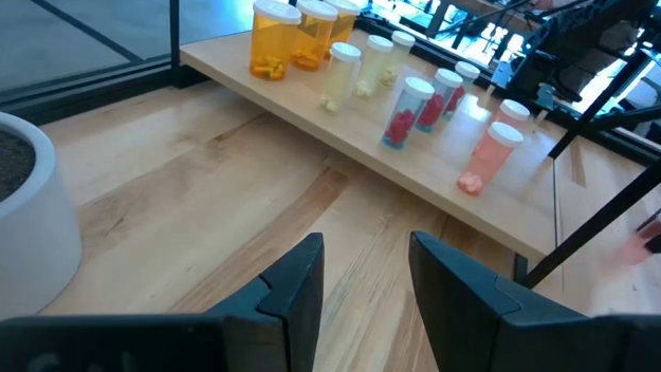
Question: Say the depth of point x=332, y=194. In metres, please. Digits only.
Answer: 0.305

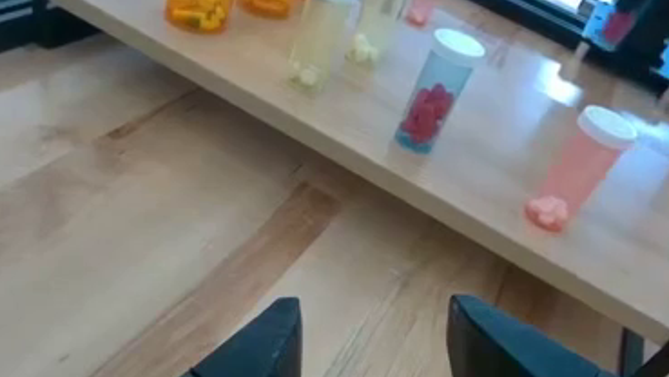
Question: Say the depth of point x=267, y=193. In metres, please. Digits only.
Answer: 0.315

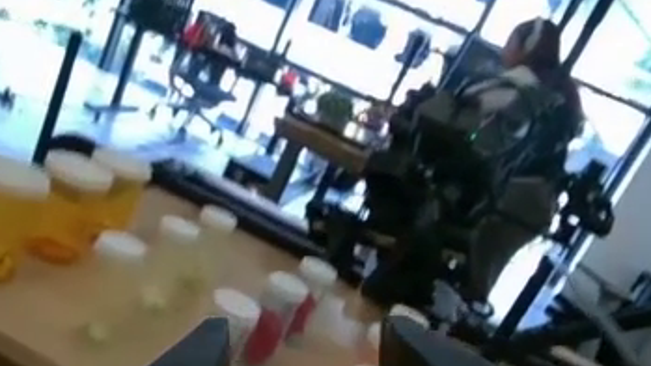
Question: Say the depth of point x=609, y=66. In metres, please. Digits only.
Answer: 2.837

